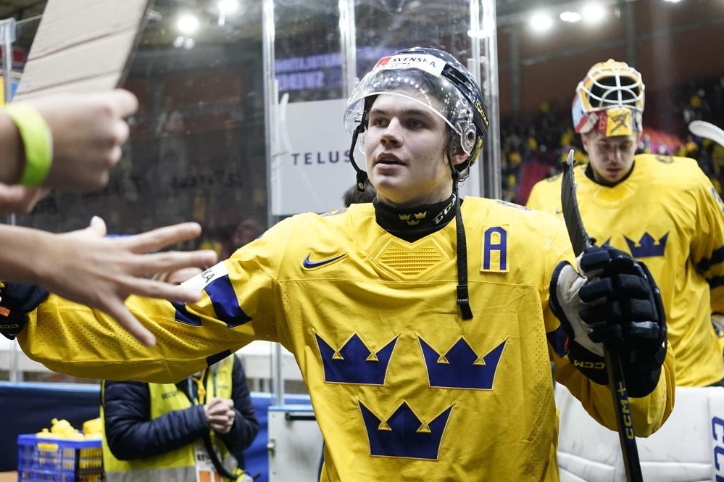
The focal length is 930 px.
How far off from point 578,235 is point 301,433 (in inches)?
97.0

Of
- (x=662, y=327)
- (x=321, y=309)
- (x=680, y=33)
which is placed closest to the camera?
(x=662, y=327)

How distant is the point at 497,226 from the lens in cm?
212

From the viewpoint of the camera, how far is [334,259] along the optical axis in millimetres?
2137

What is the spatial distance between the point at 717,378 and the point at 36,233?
327cm

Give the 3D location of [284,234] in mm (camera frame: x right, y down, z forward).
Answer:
(-181, -15, 2193)

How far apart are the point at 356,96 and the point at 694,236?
2.11 m

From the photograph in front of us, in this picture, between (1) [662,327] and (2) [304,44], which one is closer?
(1) [662,327]

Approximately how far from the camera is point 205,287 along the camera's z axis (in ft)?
6.88

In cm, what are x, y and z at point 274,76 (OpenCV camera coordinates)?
(-41, -77, 437)

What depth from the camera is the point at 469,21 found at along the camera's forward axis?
3917mm

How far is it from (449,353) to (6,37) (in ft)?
15.9

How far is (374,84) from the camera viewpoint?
7.36ft

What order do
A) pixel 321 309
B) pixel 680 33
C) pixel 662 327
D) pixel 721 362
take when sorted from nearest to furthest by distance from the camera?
1. pixel 662 327
2. pixel 321 309
3. pixel 721 362
4. pixel 680 33

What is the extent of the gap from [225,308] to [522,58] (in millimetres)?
12563

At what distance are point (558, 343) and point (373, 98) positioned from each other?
747 millimetres

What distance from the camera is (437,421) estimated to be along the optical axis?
6.51 feet

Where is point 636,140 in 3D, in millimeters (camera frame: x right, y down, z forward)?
(1219, -447, 4106)

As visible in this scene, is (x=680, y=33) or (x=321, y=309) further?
(x=680, y=33)

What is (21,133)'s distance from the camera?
3.43 feet

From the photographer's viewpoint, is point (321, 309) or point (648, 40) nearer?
point (321, 309)

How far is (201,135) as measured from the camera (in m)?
8.45

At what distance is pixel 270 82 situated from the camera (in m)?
4.37
